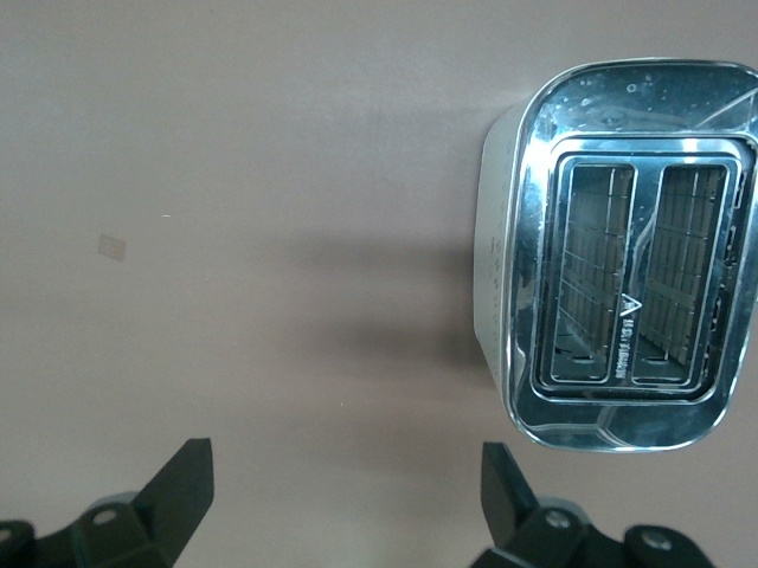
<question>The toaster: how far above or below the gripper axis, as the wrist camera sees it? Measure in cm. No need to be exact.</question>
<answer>6 cm up.</answer>
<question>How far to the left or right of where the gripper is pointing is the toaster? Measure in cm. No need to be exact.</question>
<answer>16 cm to the right.</answer>
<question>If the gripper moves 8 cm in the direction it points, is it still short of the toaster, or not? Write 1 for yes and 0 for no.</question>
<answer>1</answer>
